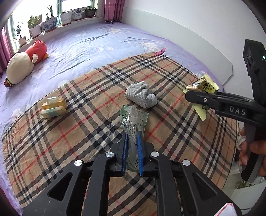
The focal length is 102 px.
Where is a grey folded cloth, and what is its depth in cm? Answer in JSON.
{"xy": [141, 95], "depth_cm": 15.7}
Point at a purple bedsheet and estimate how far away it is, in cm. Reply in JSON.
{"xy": [100, 41], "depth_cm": 82.5}
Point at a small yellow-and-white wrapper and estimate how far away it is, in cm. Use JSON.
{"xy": [53, 108], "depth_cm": 12.9}
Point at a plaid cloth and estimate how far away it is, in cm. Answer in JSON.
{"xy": [83, 133], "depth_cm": 13.5}
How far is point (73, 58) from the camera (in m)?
0.630
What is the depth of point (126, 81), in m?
0.206
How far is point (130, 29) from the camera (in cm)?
111.8
